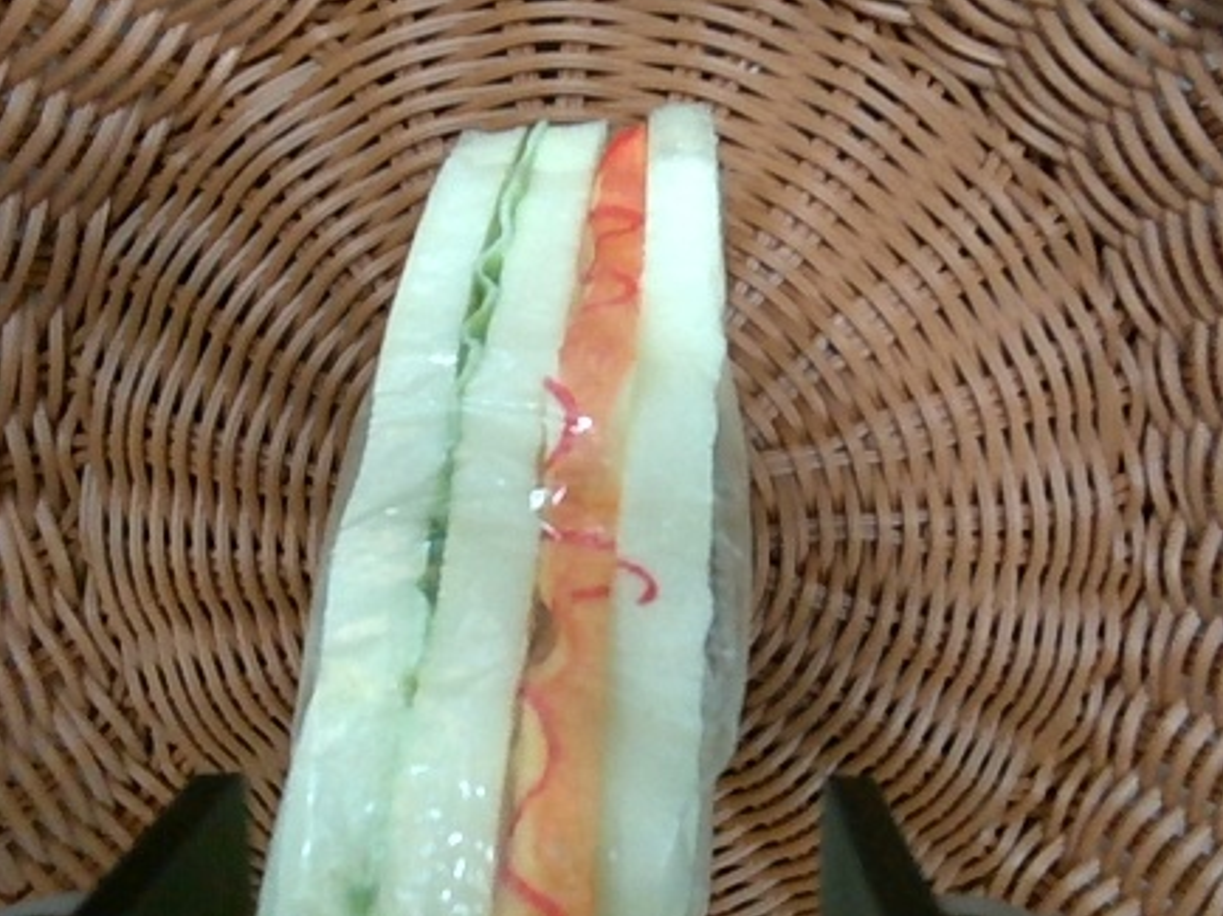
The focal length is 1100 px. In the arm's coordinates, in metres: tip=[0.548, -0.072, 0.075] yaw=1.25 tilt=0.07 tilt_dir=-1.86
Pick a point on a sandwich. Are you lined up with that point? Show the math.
Sandwich: pixel (519, 610)
Where the gripper would land: (544, 804)
Offset right in the image: about 0.000 m
Offset up in the image: about 0.037 m
Image right, in the arm's axes = (cos(yaw), sin(yaw)) = (cos(1.25), sin(1.25)) = (0.315, 0.949)
Image up, in the arm's axes = (-sin(yaw), cos(yaw)) = (-0.949, 0.315)
Move = offset right * image right + offset up * image up = 0.000 * (0.315, 0.949) + 0.037 * (-0.949, 0.315) = (-0.035, 0.012) m
Goal = tip + move = (0.548, -0.072) + (-0.035, 0.012) = (0.513, -0.060) m
Length of the move = sqrt((-0.035)^2 + 0.012^2) = 0.037 m
Lined up (within 0.02 m)? 0.037 >= 0.02, so no
